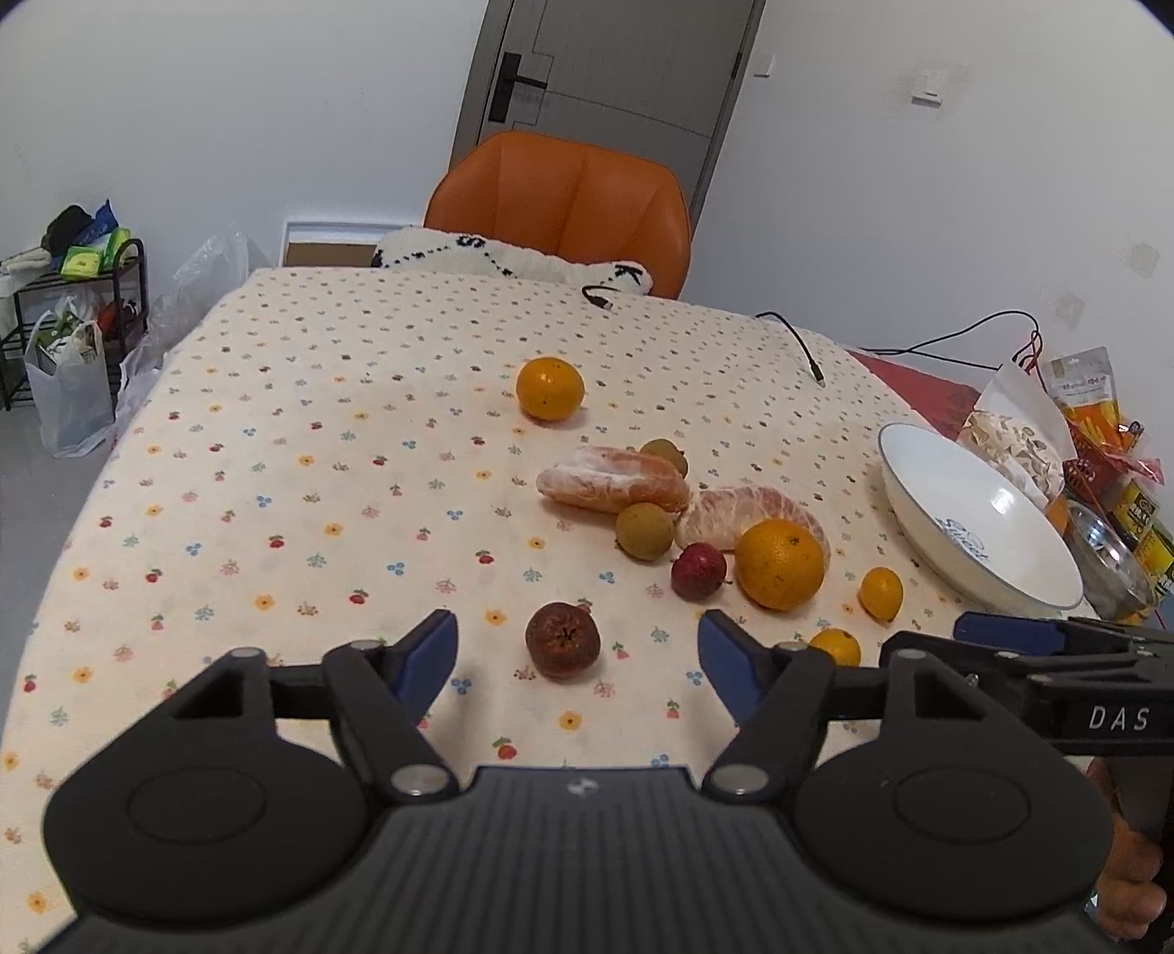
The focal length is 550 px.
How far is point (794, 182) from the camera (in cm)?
130.2
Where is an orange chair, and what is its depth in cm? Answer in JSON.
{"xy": [562, 202], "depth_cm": 90.7}
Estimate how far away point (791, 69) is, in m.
1.213
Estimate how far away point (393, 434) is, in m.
0.275
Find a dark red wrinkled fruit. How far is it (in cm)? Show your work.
Location: (562, 639)
Edge pixels: (549, 603), (576, 677)
Size in the image = √((576 − 549)² + (677 − 603)²) = 79 px
Real size ≈ 2.8 cm
Depth = focal length × real size ÷ size in the image = 550 × 2.8 ÷ 79 = 19.5 cm
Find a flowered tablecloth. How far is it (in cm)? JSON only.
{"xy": [309, 456], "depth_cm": 24.4}
